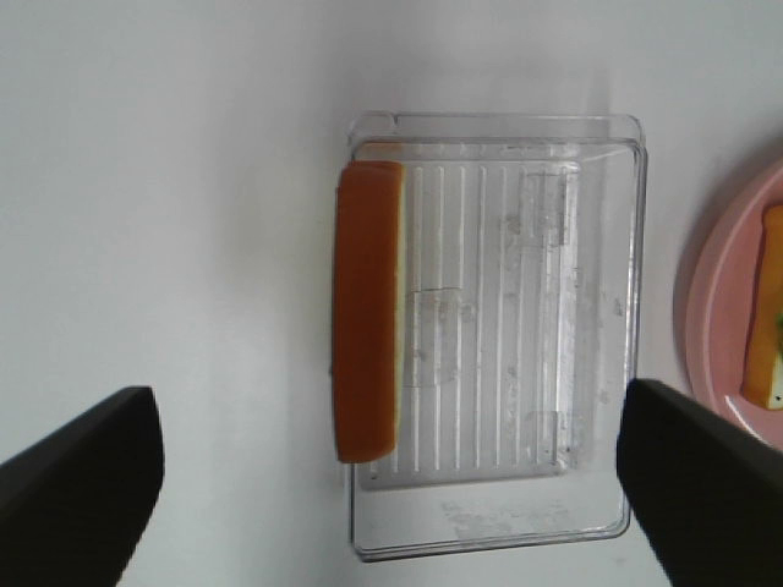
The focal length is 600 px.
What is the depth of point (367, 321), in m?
0.172
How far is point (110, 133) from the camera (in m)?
0.288
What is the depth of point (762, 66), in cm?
33.5
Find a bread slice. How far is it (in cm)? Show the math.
Position in the image: (368, 318)
Endpoints: (368, 162), (368, 460)
Size in pixels = 460 - 162 = 298 px
Physical size ≈ 9.1 cm
Distance = focal length * physical size / size in pixels = 600 * 9.1 / 298 = 18.3 cm
